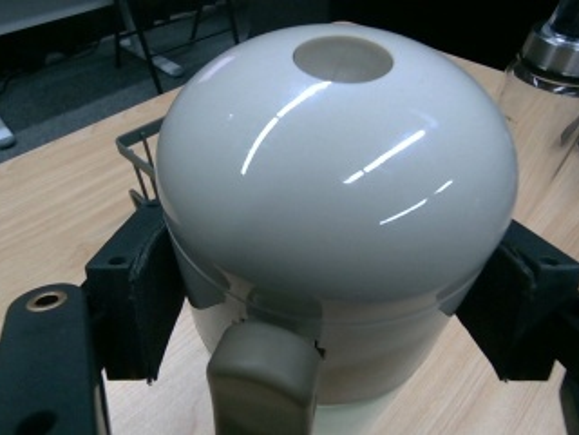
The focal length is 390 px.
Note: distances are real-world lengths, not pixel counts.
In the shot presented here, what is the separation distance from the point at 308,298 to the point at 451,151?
33 mm

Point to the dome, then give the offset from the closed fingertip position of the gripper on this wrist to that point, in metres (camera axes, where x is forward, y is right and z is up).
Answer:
(332,171), offset (-0.053, -0.001, 0.009)

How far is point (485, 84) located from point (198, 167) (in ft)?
1.870

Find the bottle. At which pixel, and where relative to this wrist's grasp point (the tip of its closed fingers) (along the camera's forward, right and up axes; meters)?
(561, 82), offset (0.117, 0.150, 0.080)

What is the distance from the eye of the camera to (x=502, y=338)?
0.080 meters

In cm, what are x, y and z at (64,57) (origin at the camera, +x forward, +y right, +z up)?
(196.7, -115.1, 81.9)

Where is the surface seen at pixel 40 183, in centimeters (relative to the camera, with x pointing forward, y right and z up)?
(38.1, -24.6, 3.3)

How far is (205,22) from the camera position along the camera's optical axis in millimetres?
2200

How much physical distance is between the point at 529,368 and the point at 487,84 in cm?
54.4

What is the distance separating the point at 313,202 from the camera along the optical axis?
0.058 metres

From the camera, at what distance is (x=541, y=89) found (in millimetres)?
235

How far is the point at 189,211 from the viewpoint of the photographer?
6.4 cm

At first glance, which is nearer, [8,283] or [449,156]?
[449,156]

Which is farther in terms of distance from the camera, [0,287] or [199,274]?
[0,287]

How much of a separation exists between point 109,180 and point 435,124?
1.250 feet

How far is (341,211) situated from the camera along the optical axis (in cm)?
5.8

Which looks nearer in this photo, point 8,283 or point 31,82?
point 8,283

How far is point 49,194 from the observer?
0.370 meters

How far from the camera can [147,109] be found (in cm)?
47.9
